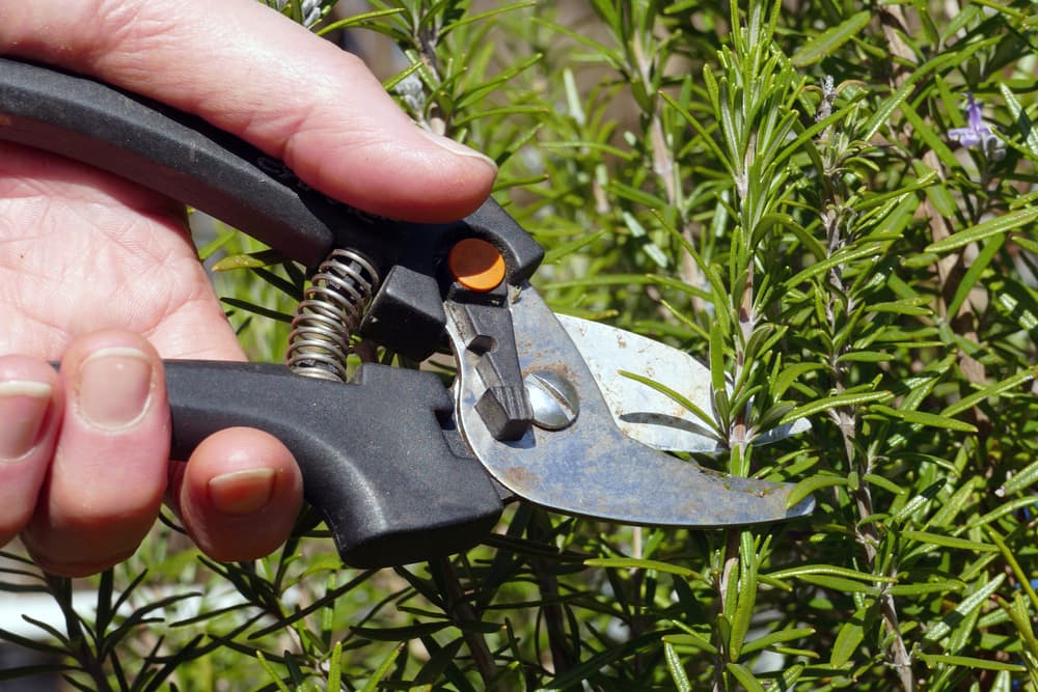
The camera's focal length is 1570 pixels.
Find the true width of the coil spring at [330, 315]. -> Roughly 0.011 m.
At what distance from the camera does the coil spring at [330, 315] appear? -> 0.259 m.
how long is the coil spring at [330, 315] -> It's 0.022 m long.
